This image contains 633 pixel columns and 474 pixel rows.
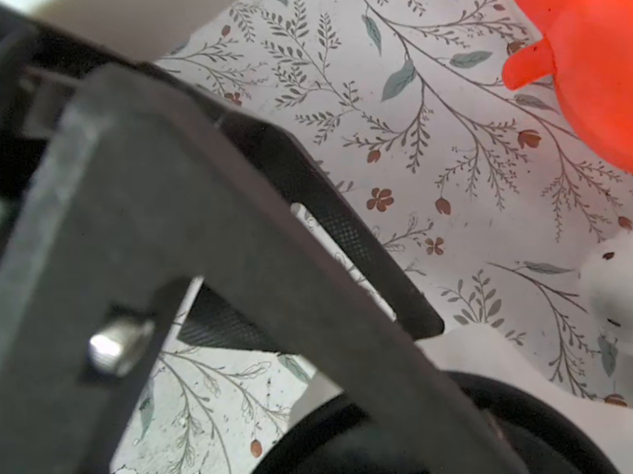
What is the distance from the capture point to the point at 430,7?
41.0cm

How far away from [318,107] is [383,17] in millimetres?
90

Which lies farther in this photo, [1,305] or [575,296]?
[575,296]

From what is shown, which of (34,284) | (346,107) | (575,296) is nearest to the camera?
(34,284)

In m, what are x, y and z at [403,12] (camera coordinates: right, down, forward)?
(0.069, -0.157, 0.412)

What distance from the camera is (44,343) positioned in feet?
0.22

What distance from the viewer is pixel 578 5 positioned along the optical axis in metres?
0.29

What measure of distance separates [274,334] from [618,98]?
271 millimetres

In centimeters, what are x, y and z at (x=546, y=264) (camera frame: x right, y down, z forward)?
(13.4, 1.5, 29.9)

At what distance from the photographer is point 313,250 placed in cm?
7.2

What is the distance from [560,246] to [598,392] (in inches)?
3.24

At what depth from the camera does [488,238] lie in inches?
12.37

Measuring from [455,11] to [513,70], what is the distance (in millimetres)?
108

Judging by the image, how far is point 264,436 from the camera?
0.29 meters

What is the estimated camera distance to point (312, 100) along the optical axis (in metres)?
0.39

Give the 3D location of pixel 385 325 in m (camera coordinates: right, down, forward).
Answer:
(0.010, 0.011, 0.074)

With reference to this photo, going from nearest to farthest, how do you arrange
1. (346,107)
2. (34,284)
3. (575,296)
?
1. (34,284)
2. (575,296)
3. (346,107)

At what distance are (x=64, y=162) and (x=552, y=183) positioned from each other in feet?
1.03

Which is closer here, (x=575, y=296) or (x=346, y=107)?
(x=575, y=296)

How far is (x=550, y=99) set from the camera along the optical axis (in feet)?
1.15

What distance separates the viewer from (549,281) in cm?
29.4

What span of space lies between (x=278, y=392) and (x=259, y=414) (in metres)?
0.01
